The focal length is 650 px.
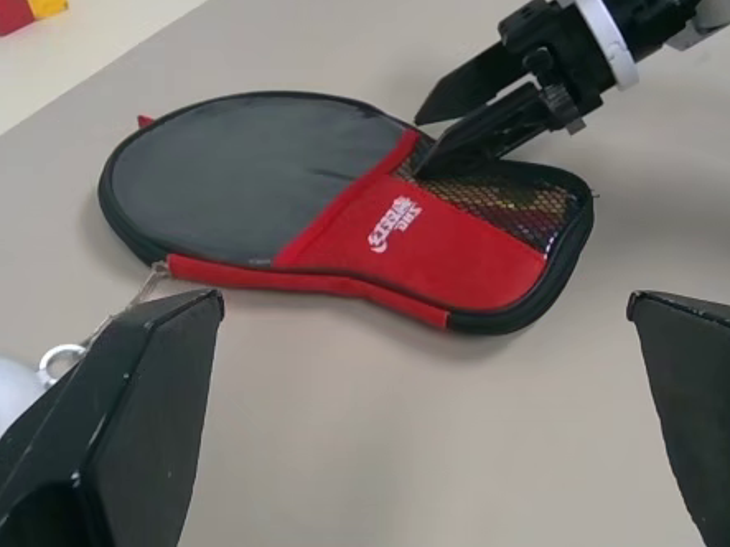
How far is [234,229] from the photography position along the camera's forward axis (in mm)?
350

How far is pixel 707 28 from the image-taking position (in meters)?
0.316

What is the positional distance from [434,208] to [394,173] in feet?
0.135

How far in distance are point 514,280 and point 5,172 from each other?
354 millimetres

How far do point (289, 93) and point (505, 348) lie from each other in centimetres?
25.3

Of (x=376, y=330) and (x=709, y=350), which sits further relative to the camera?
(x=376, y=330)

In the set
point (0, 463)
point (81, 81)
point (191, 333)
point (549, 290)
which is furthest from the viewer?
point (81, 81)

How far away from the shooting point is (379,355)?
300 millimetres

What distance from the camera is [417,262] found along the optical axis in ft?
1.035

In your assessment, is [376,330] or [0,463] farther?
[376,330]

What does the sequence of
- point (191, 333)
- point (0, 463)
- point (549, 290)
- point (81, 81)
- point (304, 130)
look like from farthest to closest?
point (81, 81), point (304, 130), point (549, 290), point (191, 333), point (0, 463)

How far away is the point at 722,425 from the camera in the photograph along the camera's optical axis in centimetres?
7.7

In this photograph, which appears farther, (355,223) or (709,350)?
(355,223)

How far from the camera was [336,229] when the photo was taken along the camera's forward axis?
34.0 centimetres

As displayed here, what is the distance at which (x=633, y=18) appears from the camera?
0.308m

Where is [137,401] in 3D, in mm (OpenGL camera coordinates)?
(-24, -13, -69)

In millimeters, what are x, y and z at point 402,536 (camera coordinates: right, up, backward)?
(13, -94, -234)

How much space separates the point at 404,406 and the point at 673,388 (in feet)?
0.633

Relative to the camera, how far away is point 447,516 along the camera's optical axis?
0.238 metres

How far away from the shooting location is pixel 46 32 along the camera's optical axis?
2.128 ft

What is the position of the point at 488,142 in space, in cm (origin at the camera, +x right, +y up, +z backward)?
(6.6, 7.1, -34.8)

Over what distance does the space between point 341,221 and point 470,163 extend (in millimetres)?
79

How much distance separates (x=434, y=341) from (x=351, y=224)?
3.11 inches
